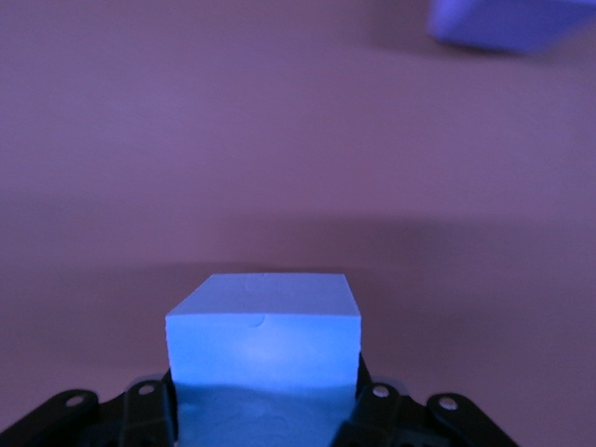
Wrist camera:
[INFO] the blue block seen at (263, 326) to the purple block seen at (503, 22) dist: 178 mm
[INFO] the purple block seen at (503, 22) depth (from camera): 171 mm
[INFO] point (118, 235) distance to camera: 210 mm
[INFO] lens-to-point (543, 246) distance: 217 mm
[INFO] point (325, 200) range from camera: 210 mm
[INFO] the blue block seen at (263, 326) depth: 112 mm
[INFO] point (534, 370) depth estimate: 228 mm
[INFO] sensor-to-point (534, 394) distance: 231 mm
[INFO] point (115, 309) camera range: 217 mm
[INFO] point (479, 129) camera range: 207 mm
